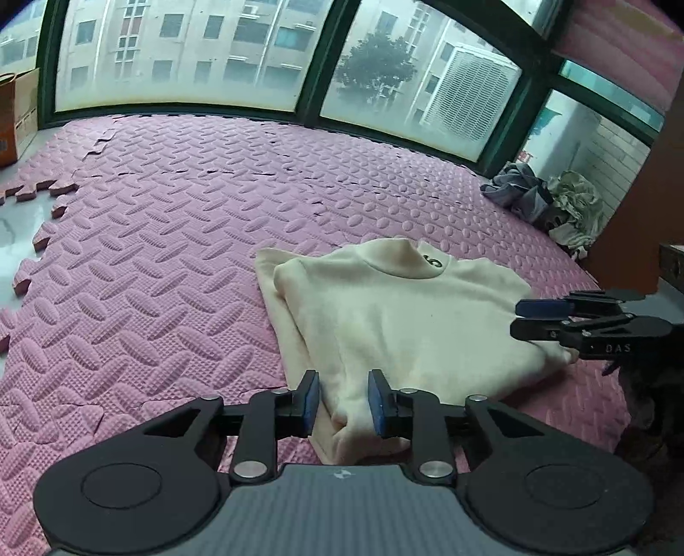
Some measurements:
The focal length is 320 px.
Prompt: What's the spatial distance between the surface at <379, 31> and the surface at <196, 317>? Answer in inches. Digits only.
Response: 28.7

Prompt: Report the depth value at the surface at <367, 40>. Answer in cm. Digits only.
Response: 53.6

